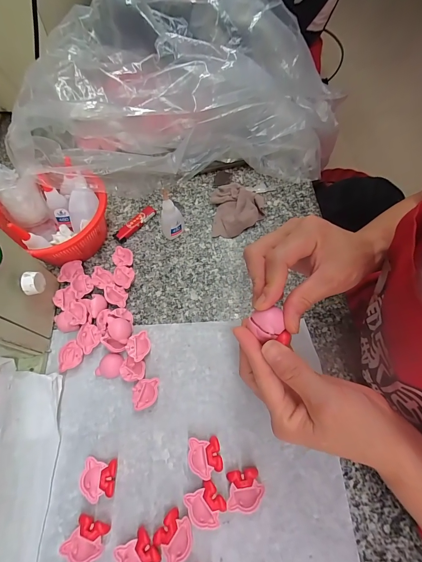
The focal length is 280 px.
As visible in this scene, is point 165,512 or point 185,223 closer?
point 165,512

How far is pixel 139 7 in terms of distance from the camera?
1.366 feet

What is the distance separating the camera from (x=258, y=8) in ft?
1.615

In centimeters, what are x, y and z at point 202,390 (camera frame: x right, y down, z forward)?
(-1.0, 12.7, 32.3)

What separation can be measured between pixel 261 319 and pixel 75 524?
276mm

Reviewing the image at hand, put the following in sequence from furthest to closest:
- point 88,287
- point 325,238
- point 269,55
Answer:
point 269,55, point 88,287, point 325,238

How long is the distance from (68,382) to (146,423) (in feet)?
0.359

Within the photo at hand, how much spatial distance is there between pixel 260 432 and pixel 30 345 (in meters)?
0.272

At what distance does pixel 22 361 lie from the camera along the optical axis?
33.0 centimetres

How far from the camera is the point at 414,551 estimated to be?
0.838 ft

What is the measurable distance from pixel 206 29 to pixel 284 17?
0.475 ft

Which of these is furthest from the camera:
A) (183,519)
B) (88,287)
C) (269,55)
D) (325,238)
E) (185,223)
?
(269,55)

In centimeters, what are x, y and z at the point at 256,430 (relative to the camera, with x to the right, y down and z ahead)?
(4.9, 16.3, 30.2)

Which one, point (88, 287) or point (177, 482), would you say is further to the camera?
point (88, 287)

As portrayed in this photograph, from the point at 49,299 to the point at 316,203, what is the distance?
41.5 cm

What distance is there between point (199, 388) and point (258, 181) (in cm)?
34.2

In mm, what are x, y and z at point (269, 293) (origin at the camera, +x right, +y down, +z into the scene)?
(45, 10, 213)

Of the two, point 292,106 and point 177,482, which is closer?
point 177,482

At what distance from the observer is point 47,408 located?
1.012 feet

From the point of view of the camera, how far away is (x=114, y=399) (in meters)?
0.323

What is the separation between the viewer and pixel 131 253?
1.321 feet

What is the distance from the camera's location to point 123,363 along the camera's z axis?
1.088 feet

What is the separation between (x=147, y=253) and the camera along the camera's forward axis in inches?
16.28
